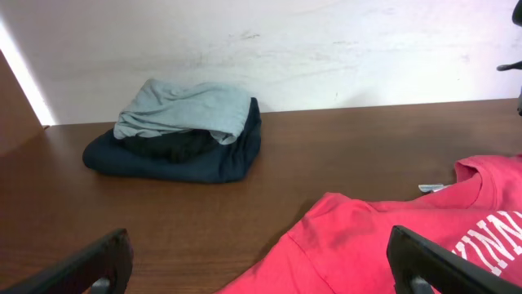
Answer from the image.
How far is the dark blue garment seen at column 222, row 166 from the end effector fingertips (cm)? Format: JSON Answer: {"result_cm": 30.9}
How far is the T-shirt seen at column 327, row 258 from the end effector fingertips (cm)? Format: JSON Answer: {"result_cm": 19.9}
